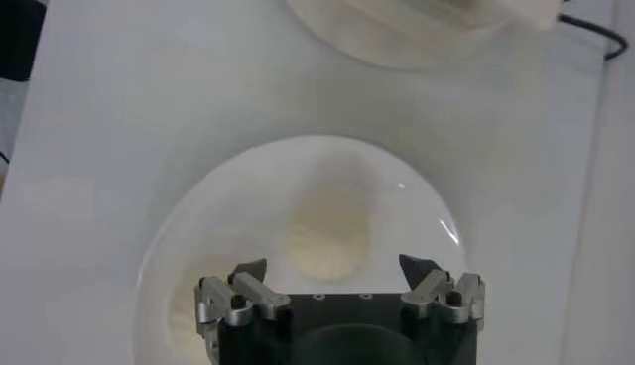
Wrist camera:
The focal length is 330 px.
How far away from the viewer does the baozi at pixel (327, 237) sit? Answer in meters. 0.308 meters
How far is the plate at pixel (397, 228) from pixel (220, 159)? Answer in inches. 7.1 inches
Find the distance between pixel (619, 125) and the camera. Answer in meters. 0.391 meters
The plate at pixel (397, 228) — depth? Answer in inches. 12.7 inches
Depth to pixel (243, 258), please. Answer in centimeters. 28.7 centimeters
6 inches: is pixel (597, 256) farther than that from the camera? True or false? true
